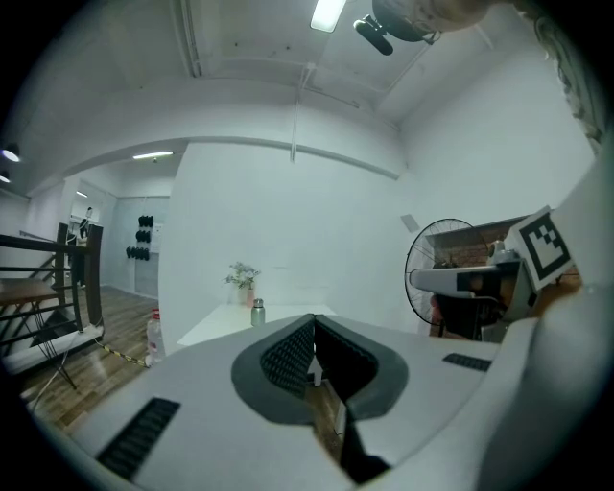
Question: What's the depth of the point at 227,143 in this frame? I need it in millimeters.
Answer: 1060 millimeters

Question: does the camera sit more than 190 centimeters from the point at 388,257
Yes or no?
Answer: No

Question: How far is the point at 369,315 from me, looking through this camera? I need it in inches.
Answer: 47.9 inches

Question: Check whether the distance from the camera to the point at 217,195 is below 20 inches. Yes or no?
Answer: No

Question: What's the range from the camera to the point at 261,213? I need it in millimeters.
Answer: 1079 millimeters

